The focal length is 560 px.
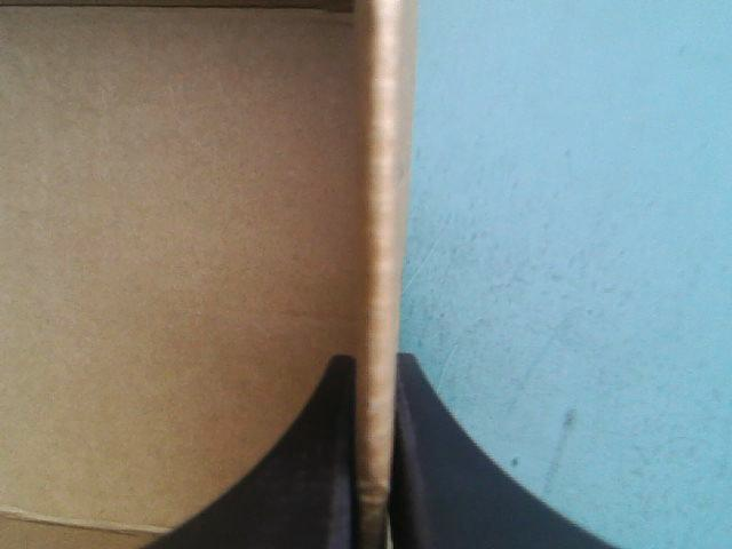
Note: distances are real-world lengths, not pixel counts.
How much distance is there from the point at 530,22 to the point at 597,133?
7.6 cm

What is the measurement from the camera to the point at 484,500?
2.73 inches

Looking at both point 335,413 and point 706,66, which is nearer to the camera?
point 335,413

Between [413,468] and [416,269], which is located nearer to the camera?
[413,468]

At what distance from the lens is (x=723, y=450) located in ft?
1.019

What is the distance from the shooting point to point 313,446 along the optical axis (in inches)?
3.28

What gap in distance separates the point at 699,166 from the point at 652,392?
0.132 meters

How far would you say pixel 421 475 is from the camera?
0.076 meters

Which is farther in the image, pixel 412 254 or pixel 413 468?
pixel 412 254

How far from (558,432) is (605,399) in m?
0.032

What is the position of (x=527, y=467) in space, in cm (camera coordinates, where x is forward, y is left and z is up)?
(31.0, -8.9, -11.9)

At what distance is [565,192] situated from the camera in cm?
32.6

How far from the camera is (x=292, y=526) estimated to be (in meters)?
0.063

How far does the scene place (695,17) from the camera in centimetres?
33.5

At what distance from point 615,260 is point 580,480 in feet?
0.403

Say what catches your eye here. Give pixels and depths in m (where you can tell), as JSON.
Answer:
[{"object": "teal-green cover", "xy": [572, 229], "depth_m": 0.324}, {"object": "box", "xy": [173, 287]}]

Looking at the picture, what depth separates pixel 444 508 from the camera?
0.067m

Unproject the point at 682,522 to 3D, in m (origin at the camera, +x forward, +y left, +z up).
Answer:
(0.306, -0.171, -0.148)
